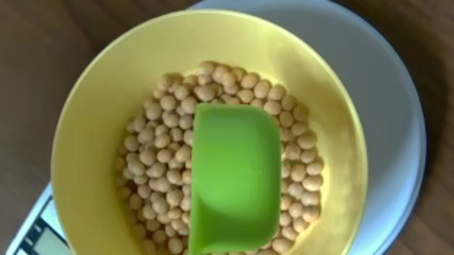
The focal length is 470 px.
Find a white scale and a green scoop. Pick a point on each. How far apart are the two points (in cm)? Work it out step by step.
White scale: pixel (392, 119), depth ~ 19.4 cm
Green scoop: pixel (232, 178), depth ~ 11.9 cm
Gap across the image ~ 7.9 cm
Depth gap = 19.4 - 11.9 = 7.5 cm
Straight-line distance = sqrt(gap across the image**2 + depth gap**2) = sqrt(7.9**2 + 7.5**2) = 10.9 cm
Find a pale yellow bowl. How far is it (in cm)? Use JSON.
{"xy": [97, 134], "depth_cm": 20.4}
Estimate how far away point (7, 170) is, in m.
0.290
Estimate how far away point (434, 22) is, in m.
0.223
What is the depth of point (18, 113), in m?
0.286
